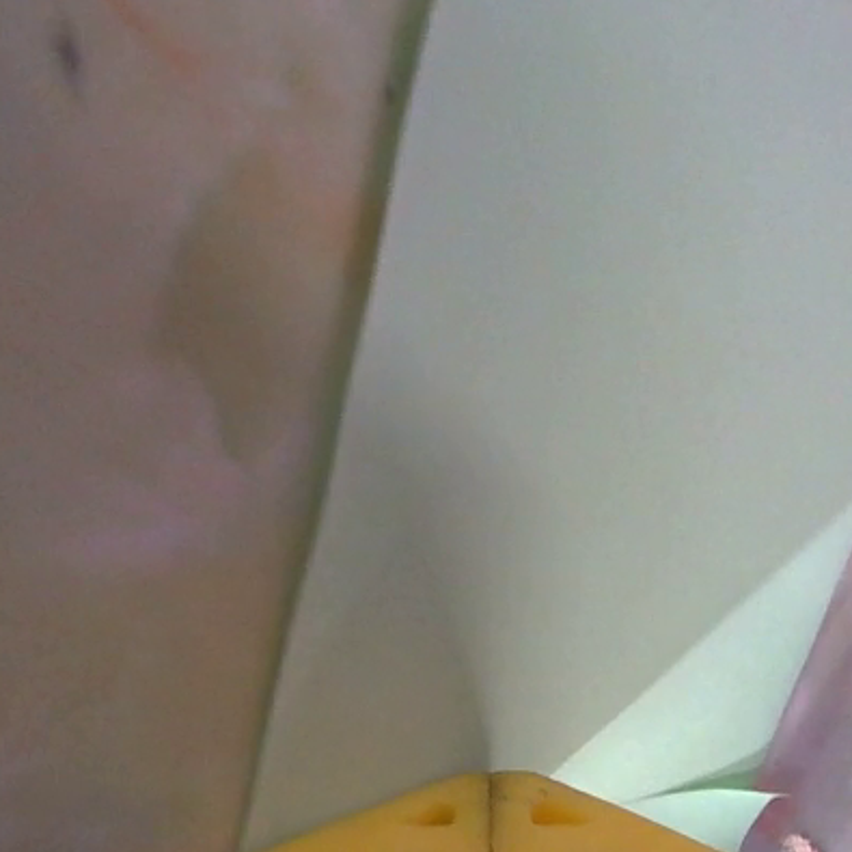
to reach the paper seen at (689, 212) the gripper should move how much each direction in its frame
[A] 0.8 inches to the left, 2.1 inches down, 1.1 inches forward [B] 0.8 inches to the left, 2.1 inches up, 1.1 inches forward [C] 0.8 inches to the right, 2.1 inches up, 1.1 inches forward [D] 0.8 inches to the right, 2.1 inches down, 1.1 inches forward
[C] 0.8 inches to the right, 2.1 inches up, 1.1 inches forward

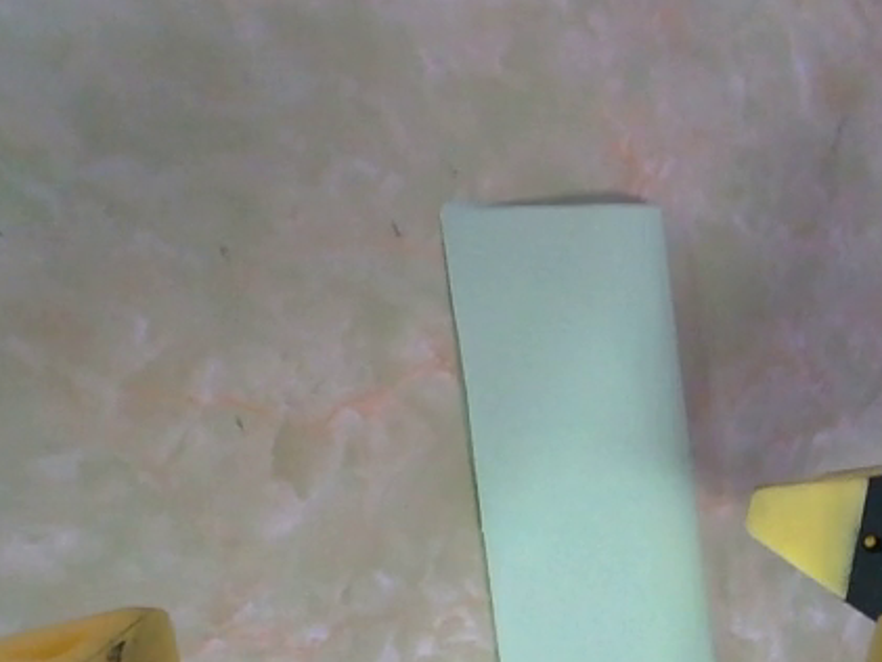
to reach the marble seen at (172, 93) the gripper should move how much each direction in its frame
[A] 3.5 inches to the right, 1.1 inches up, 5.5 inches forward [B] 3.5 inches to the left, 1.1 inches down, 5.5 inches forward [C] 3.5 inches to the left, 1.1 inches up, 5.5 inches forward [D] 3.5 inches to the right, 1.1 inches down, 5.5 inches forward
[C] 3.5 inches to the left, 1.1 inches up, 5.5 inches forward

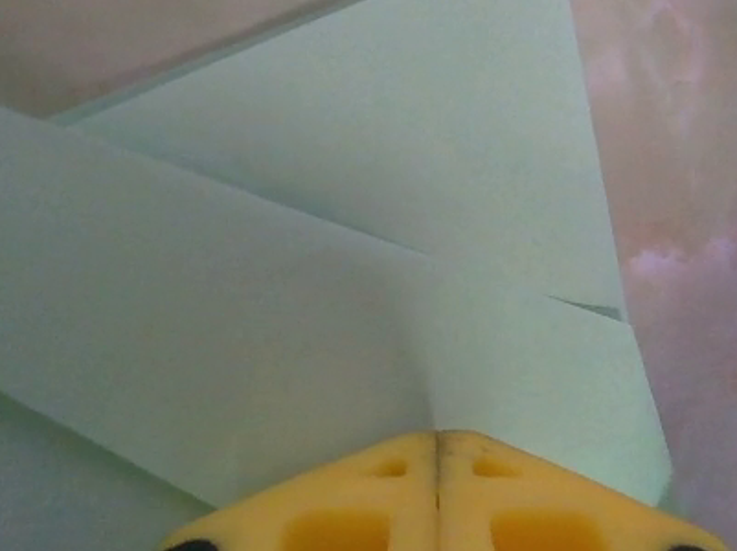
to reach the paper seen at (232, 340) the gripper should move how much each direction in its frame
[A] 0.8 inches to the right, 0.9 inches down, 0.4 inches back [B] 0.8 inches to the left, 0.9 inches up, 0.4 inches back [C] 0.8 inches to the right, 0.9 inches up, 0.4 inches back [D] 0.8 inches to the left, 0.9 inches down, 0.4 inches back
[B] 0.8 inches to the left, 0.9 inches up, 0.4 inches back

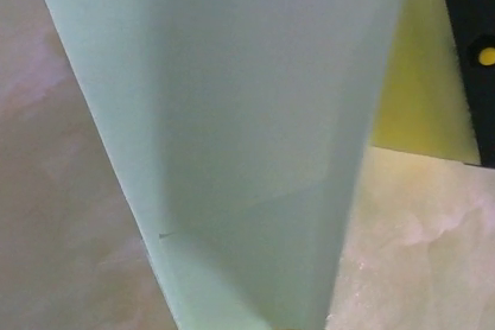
to reach the paper seen at (223, 24) the gripper should move how much each direction in its frame
[A] 0.7 inches to the left, 2.1 inches up, 1.4 inches forward [B] 0.7 inches to the left, 2.1 inches down, 1.4 inches forward
[A] 0.7 inches to the left, 2.1 inches up, 1.4 inches forward

